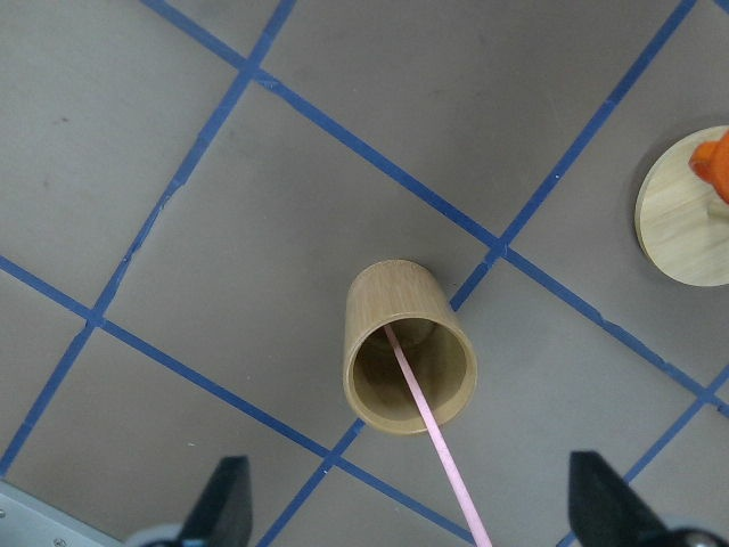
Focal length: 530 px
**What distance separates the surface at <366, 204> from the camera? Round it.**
0.41 m or so.

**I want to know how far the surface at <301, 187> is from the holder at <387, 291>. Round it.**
Just about 0.12 m.

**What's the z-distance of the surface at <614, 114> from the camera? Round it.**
Close to 0.40 m.

